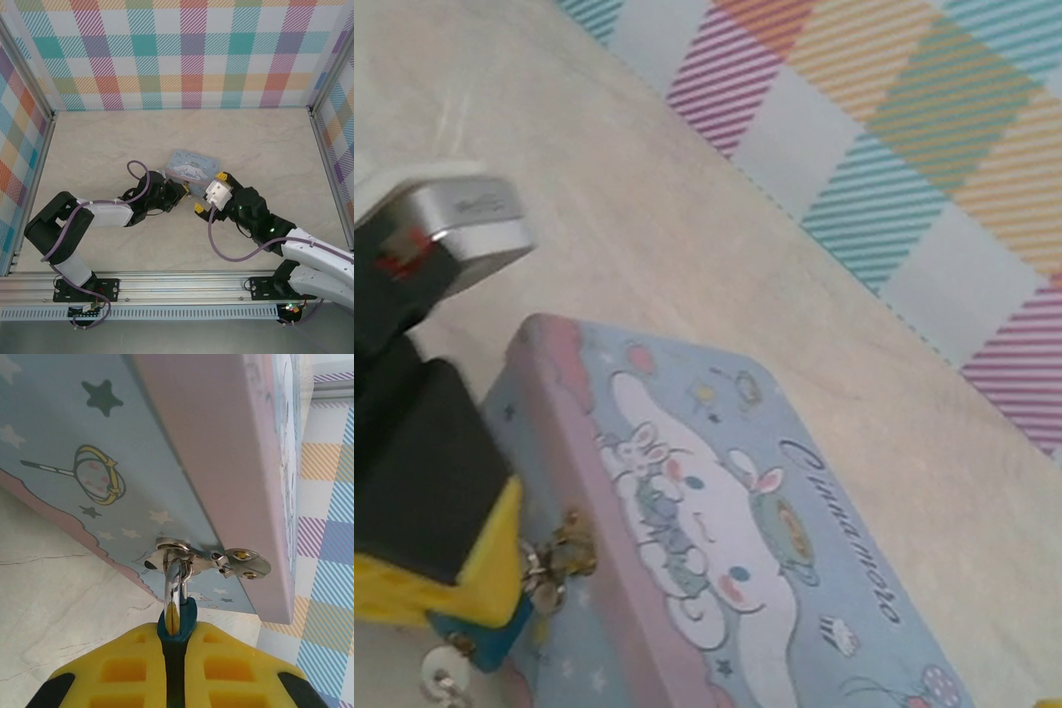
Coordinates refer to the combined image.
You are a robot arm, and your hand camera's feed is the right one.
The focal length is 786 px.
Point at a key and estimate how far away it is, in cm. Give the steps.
Location: (448, 671)
Opposite edges: (443, 707), (450, 646)
Apparent span = √((450 - 443)² + (707 - 646)²) = 61 px
Real span ≈ 1.6 cm
Distance from the camera = focal length × real span / apparent span = 786 × 1.6 / 61 = 20.6 cm
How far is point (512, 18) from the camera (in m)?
0.667
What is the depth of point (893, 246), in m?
0.594
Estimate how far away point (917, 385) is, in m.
0.533
